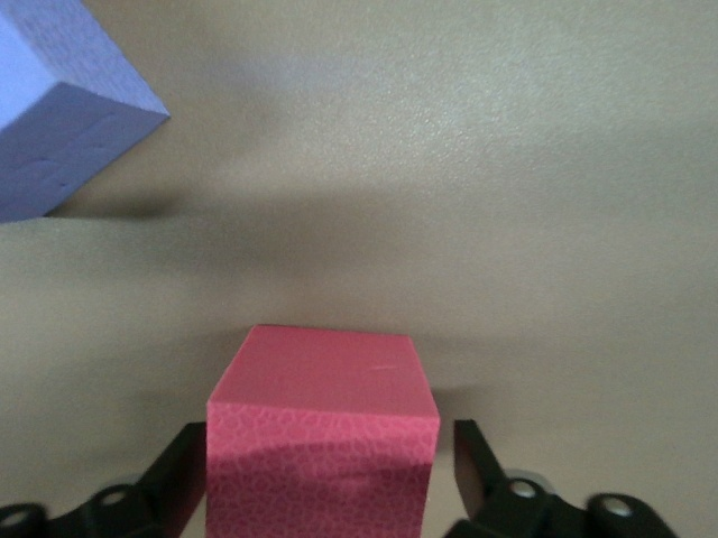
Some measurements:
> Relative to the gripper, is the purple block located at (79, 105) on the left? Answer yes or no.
yes
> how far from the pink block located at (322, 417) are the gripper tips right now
Around 5.6 centimeters, I'd say.
